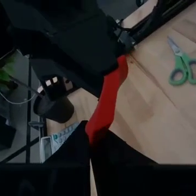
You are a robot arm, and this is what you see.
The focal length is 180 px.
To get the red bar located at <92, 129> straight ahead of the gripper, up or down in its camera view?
up
